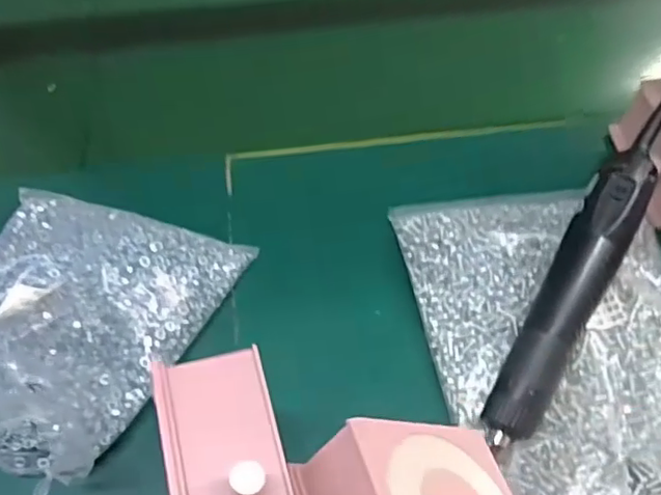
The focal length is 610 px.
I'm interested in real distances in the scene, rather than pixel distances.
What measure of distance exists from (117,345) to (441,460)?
225mm

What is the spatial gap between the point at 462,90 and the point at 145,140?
1.088 feet

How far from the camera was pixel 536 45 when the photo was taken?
646 millimetres

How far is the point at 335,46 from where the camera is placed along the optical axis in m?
0.674

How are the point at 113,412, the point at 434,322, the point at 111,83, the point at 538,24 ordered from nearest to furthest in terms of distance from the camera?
1. the point at 113,412
2. the point at 434,322
3. the point at 111,83
4. the point at 538,24

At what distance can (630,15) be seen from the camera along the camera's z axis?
0.612 m

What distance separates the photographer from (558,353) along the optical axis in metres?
0.364

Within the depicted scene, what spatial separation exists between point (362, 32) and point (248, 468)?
20.69 inches

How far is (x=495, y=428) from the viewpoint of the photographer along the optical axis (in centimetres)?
36.0

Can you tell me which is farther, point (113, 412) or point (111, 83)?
point (111, 83)

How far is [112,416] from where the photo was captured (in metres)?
0.387

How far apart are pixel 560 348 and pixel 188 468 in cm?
22.9

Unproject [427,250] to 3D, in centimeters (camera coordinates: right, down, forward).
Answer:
(7.1, 0.4, 45.5)

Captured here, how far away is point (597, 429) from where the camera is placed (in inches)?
14.61

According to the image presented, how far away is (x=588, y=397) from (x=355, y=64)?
17.23 inches

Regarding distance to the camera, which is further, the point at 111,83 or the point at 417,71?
the point at 417,71

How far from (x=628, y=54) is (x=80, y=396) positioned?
0.579m

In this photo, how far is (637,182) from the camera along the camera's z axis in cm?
39.4

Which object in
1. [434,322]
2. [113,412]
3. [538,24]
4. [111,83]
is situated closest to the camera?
[113,412]

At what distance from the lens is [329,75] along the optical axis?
67.8 cm

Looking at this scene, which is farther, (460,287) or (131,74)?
(131,74)

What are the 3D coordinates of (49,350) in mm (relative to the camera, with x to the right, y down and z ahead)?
(-186, 69, 396)

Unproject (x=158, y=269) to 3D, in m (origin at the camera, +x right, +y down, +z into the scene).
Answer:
(-0.119, 0.017, 0.421)
